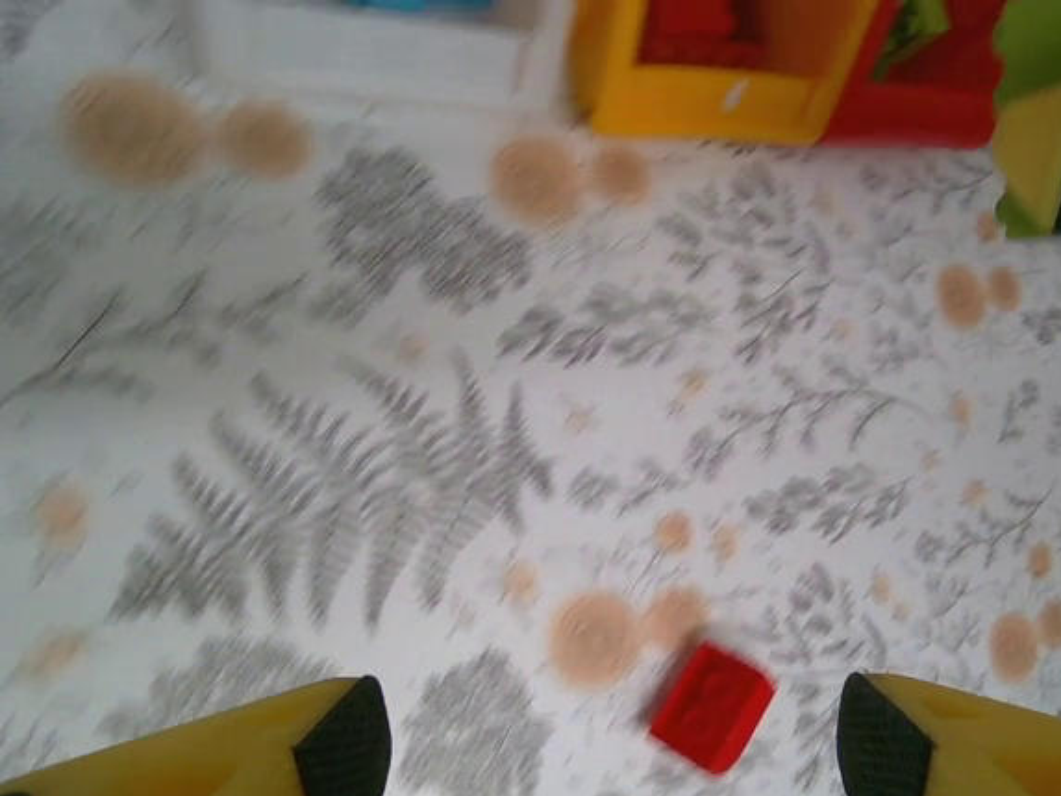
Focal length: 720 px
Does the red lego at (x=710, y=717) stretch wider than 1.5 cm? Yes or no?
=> yes
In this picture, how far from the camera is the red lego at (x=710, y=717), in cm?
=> 29.2
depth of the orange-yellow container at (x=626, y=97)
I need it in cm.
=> 28.4
